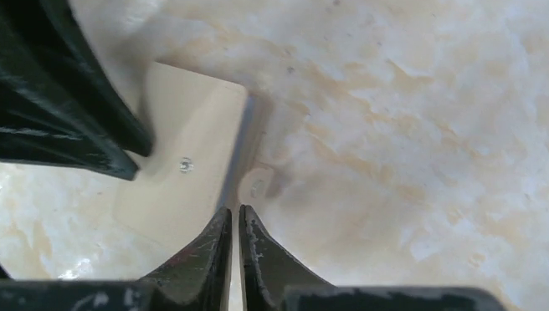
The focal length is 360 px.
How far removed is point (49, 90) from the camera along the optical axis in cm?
15.2

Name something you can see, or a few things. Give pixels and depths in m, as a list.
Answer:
- holder (184, 162): 0.204 m

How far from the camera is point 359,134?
0.727 feet

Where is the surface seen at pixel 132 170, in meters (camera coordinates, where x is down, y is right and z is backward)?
(0.008, -0.077, -0.191)

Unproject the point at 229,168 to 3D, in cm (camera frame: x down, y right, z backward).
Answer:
(0.7, -2.5, -20.2)

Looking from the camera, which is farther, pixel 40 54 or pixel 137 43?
pixel 137 43

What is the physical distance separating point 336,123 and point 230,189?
0.075m

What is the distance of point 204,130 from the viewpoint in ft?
0.655

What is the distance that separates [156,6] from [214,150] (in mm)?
107

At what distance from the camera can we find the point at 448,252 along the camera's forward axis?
221 mm

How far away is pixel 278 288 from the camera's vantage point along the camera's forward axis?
70mm

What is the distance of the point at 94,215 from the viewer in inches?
9.72

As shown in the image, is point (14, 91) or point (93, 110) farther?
point (93, 110)

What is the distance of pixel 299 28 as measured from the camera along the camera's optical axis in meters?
0.221

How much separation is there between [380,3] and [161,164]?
157 mm

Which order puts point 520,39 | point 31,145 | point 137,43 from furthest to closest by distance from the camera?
point 137,43 > point 520,39 > point 31,145

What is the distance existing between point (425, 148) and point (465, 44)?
6.1cm

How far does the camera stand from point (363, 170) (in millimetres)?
223
